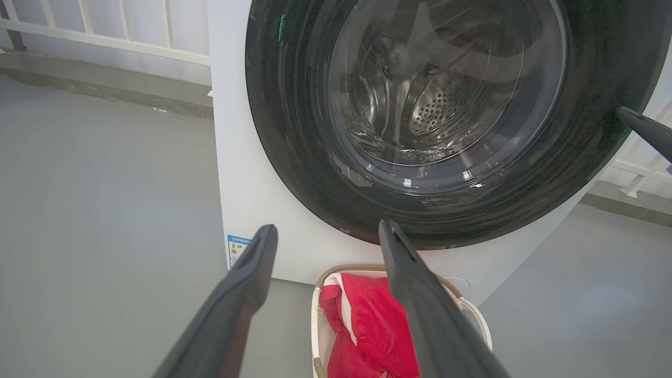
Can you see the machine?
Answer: Yes
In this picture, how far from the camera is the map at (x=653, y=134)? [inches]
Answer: Not in frame
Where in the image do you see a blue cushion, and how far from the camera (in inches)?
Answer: No blue cushion in view
